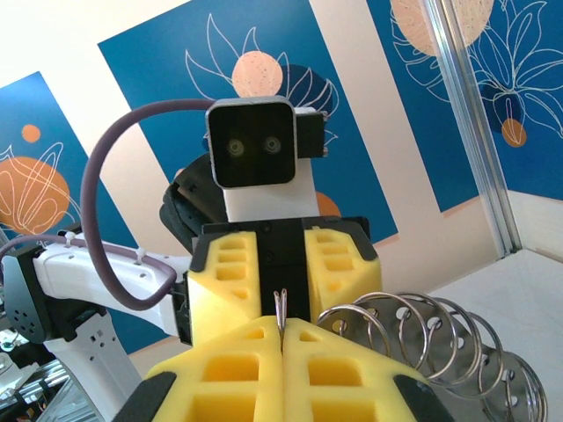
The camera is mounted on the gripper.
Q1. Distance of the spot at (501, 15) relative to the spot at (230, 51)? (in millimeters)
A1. 486 millimeters

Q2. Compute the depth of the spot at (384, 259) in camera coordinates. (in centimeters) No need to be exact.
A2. 80 centimeters

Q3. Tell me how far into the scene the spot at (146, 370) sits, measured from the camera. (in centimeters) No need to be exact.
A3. 80 centimeters

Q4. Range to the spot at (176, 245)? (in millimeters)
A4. 752 millimeters

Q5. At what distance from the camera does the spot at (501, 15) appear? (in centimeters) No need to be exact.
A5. 58 centimeters

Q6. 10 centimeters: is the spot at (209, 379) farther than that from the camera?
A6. no

